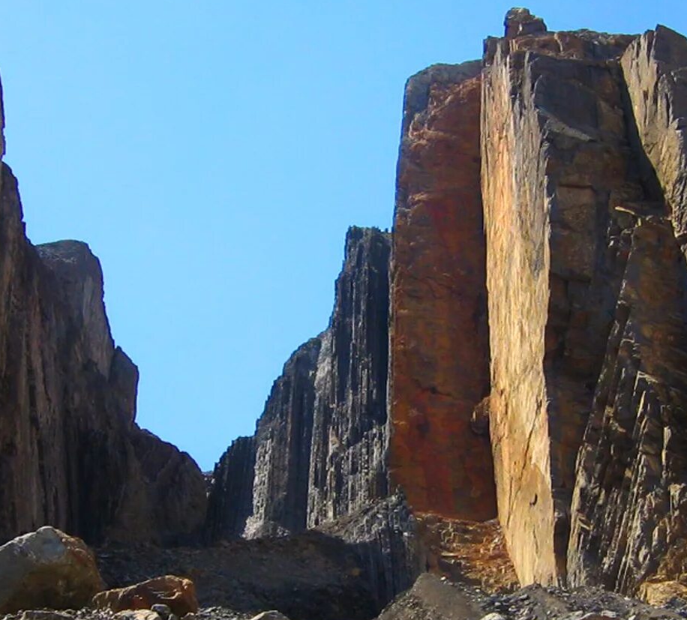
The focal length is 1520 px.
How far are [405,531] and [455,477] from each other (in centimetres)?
197

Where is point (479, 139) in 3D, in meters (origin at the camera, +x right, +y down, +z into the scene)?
(3.49, -4.39, 40.34)

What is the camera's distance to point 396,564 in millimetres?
35306

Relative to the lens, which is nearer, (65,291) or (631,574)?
(631,574)

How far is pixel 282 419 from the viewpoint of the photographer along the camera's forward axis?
6748cm

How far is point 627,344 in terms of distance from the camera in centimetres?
2310

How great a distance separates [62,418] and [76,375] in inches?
159

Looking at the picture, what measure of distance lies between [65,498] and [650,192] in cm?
2770

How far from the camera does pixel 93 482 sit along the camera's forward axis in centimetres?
5208

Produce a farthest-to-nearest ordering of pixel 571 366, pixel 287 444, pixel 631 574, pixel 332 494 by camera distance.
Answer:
pixel 287 444
pixel 332 494
pixel 571 366
pixel 631 574

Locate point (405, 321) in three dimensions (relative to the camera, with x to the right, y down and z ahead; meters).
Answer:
(1.52, 0.29, 38.08)

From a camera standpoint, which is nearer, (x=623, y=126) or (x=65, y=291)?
(x=623, y=126)

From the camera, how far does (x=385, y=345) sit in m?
53.5

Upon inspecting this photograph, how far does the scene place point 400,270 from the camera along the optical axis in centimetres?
3895

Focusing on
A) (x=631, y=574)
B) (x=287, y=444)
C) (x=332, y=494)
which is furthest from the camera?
(x=287, y=444)

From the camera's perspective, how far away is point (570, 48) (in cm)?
3095

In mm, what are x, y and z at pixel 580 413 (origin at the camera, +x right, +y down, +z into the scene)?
(3932, 1737, 25728)

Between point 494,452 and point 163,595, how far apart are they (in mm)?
20132

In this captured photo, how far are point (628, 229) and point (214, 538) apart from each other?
4052 centimetres

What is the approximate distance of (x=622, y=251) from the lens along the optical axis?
2503 cm

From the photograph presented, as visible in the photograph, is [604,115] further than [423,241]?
No

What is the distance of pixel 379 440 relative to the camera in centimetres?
4719

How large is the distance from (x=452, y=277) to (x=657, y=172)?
13.2 m
